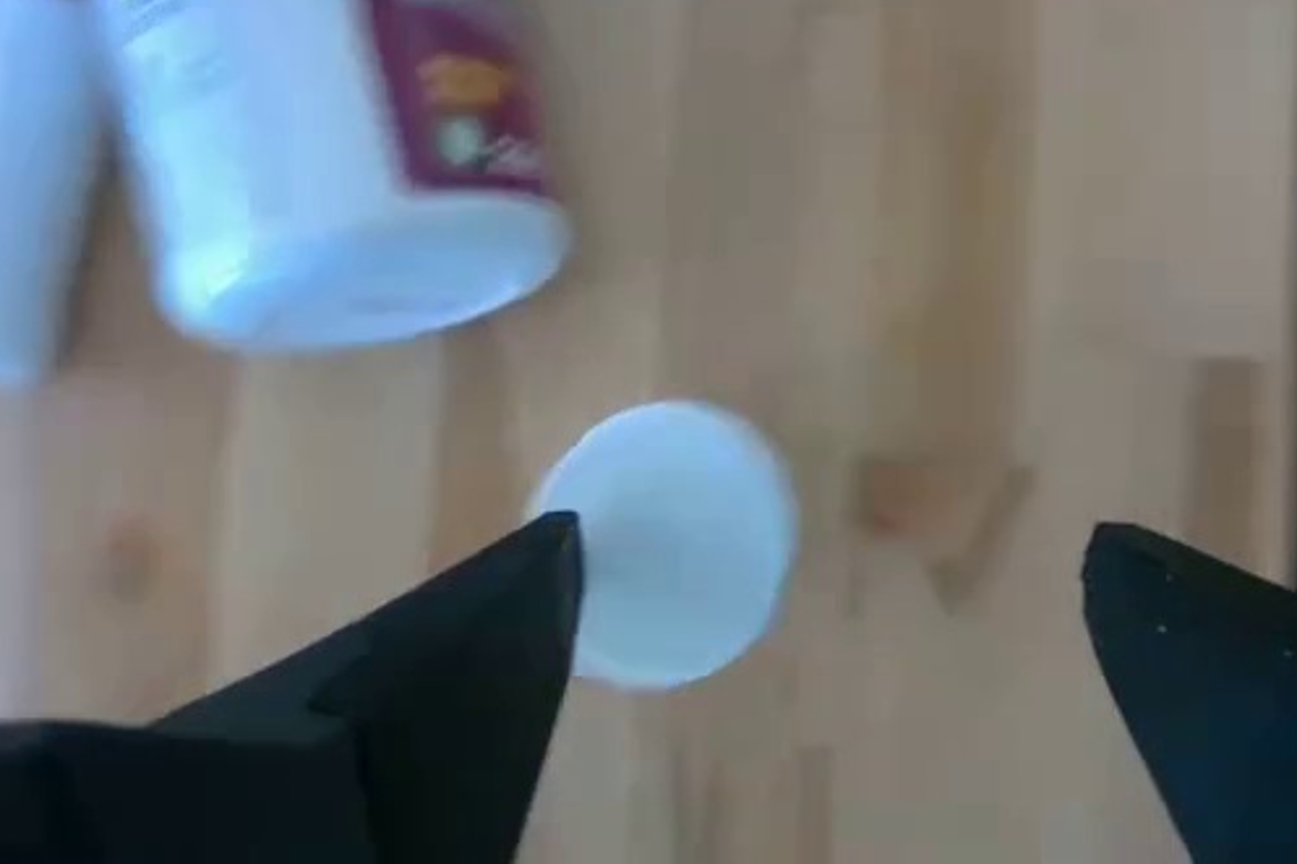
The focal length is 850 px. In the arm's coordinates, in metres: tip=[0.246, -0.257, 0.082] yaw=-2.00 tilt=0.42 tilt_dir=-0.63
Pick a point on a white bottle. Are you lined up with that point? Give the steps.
White bottle: at (350, 210)
Spot straight below the gripper: (770, 511)
Error right in the image: about -0.068 m
Error up in the image: about 0.048 m
Image right, in the arm's axes = (cos(yaw), sin(yaw)) = (cos(-2.00), sin(-2.00)) = (-0.416, -0.909)
Image up, in the arm's axes = (-sin(yaw), cos(yaw)) = (0.909, -0.416)
Move = error right * image right + error up * image up = -0.068 * (-0.416, -0.909) + 0.048 * (0.909, -0.416) = (0.072, 0.042) m
New position = tip + move = (0.246, -0.257) + (0.072, 0.042) = (0.318, -0.215) m
Length of the move = sqrt(0.072^2 + 0.042^2) = 0.083 m
Lined up (within 0.02 m)? 0.083 >= 0.02, so no
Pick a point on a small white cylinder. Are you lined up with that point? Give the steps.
Small white cylinder: at (9, 110)
Spot straight below the gripper: (770, 511)
Error right in the image: about -0.152 m
Error up in the image: about 0.080 m
Image right, in the arm's axes = (cos(yaw), sin(yaw)) = (cos(-2.00), sin(-2.00)) = (-0.416, -0.909)
Image up, in the arm's axes = (-sin(yaw), cos(yaw)) = (0.909, -0.416)
Move = error right * image right + error up * image up = -0.152 * (-0.416, -0.909) + 0.080 * (0.909, -0.416) = (0.136, 0.105) m
New position = tip + move = (0.246, -0.257) + (0.136, 0.105) = (0.382, -0.152) m
Length of the move = sqrt(0.136^2 + 0.105^2) = 0.172 m
Lined up (within 0.02 m)? 0.172 >= 0.02, so no
